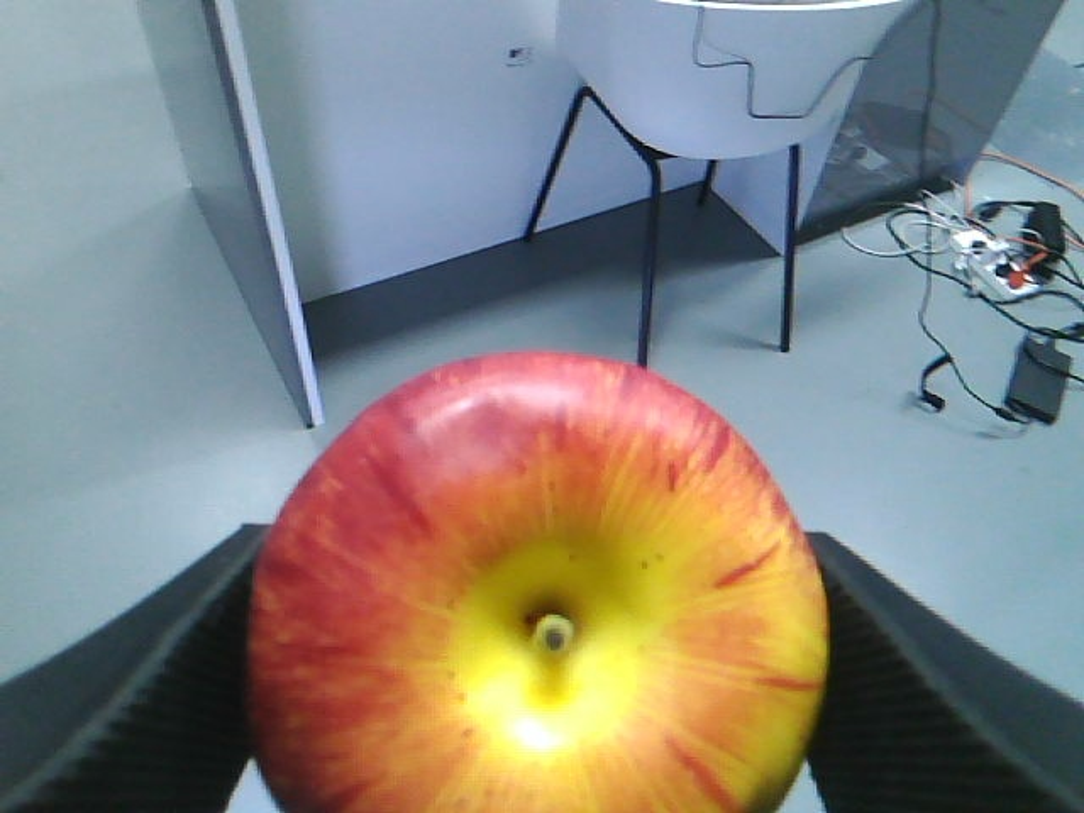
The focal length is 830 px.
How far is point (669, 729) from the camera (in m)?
0.09
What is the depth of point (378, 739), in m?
0.09
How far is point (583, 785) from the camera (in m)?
0.09
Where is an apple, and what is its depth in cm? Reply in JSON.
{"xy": [537, 595], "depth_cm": 10.2}
